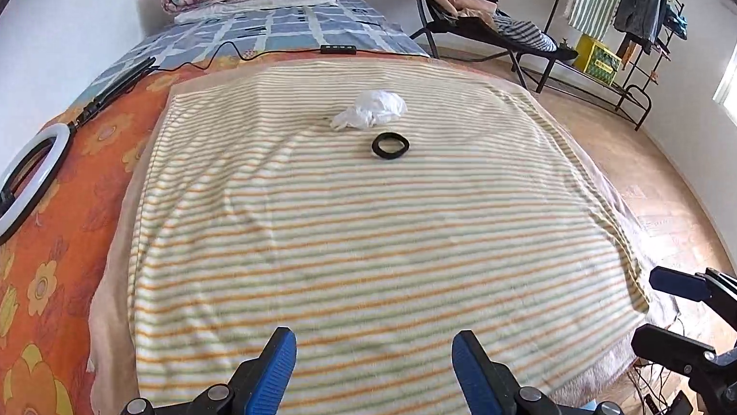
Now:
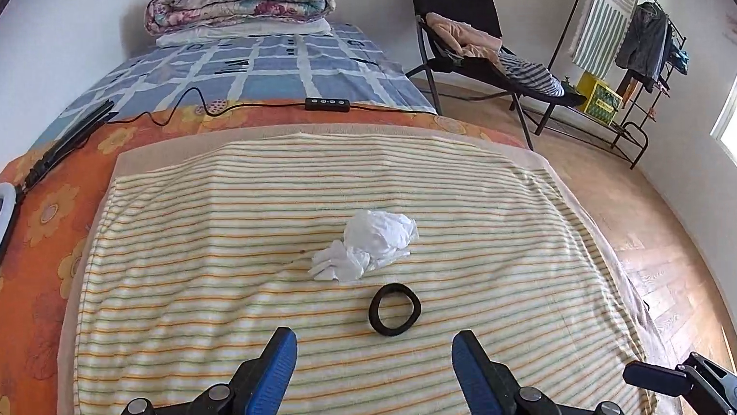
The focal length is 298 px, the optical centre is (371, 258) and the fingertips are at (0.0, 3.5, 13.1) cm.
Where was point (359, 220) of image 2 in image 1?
[364, 95]
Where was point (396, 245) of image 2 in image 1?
[390, 109]
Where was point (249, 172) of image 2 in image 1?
[284, 83]
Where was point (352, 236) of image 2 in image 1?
[359, 103]
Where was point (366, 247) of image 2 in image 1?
[369, 107]
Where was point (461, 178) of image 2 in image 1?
[444, 88]
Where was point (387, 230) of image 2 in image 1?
[383, 97]
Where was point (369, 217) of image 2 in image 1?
[371, 92]
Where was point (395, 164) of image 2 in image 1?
[391, 79]
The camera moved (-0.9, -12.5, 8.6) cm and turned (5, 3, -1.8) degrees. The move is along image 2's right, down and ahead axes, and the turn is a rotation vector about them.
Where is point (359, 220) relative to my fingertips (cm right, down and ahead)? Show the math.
Match in image 1: (364, 95)
Lens distortion: too large to triangulate
Estimated depth ~ 21.6 cm
Right of the camera = (x - centre x) * depth / focal length = (359 - 371) * 21.6 / 298 = -0.9 cm
Down from the camera = (y - centre y) * depth / focal length = (220 - 258) * 21.6 / 298 = -2.8 cm
From the fingertips = (right, down, depth) - fingertips = (-0.9, -2.8, 21.6) - (0.0, 3.5, 13.1) = (-0.9, -6.3, 8.5) cm
Would closing now pinch that exact spot? no
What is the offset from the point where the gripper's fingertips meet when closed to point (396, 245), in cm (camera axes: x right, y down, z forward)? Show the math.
Match in image 1: (390, 109)
Lens distortion: too large to triangulate
Estimated depth ~ 21.6 cm
Right of the camera = (x - centre x) * depth / focal length = (396 - 371) * 21.6 / 298 = 1.8 cm
Down from the camera = (y - centre y) * depth / focal length = (245 - 258) * 21.6 / 298 = -0.9 cm
From the fingertips = (right, down, depth) - fingertips = (1.8, -0.9, 21.6) - (0.0, 3.5, 13.1) = (1.8, -4.4, 8.5) cm
Would closing now pinch that exact spot? no
